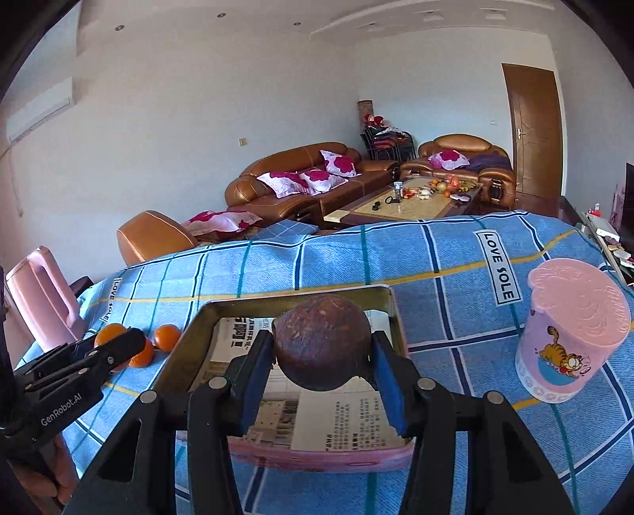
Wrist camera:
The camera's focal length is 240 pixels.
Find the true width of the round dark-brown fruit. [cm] 4.6 cm
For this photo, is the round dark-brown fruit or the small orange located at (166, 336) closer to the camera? the round dark-brown fruit
